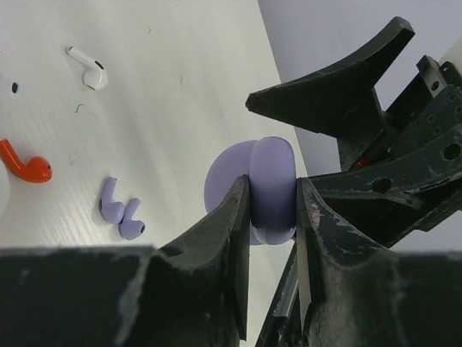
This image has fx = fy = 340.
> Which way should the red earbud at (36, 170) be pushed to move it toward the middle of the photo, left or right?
right
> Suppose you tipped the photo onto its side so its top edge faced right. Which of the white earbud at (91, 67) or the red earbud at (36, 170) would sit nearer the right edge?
the white earbud
